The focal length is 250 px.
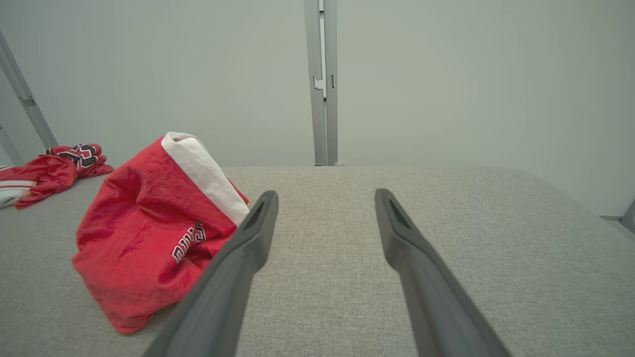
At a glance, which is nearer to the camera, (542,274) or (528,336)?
(528,336)

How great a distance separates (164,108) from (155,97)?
0.130 feet

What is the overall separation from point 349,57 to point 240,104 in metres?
0.338

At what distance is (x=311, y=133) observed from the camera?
74.8cm

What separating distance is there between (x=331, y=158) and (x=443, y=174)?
1.329 ft

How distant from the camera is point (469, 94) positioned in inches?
25.41

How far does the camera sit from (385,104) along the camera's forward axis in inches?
27.15

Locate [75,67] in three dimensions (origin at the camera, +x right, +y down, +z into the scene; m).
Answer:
(-0.758, -0.344, 0.728)

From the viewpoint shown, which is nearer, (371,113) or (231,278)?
(231,278)

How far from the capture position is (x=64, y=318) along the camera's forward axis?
0.701 ft

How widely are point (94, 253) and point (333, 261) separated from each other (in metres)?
0.218

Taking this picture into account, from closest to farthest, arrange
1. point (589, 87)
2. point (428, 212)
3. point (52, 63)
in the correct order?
point (428, 212)
point (589, 87)
point (52, 63)

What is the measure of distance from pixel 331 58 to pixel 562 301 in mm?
647

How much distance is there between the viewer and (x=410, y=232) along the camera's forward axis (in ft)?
0.265

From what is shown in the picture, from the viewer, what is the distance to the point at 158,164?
8.19 inches

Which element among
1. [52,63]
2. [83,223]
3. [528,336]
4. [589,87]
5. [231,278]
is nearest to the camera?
[231,278]

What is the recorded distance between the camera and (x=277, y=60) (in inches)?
26.08

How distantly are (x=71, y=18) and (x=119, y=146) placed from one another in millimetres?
397

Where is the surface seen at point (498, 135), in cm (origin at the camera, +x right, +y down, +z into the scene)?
(51.4, -11.8, 68.2)

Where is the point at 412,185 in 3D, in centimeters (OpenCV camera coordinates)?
(15.3, 1.4, 39.1)

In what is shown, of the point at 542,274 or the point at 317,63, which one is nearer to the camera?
the point at 542,274

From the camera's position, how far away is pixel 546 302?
208mm

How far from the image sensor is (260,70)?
2.231ft
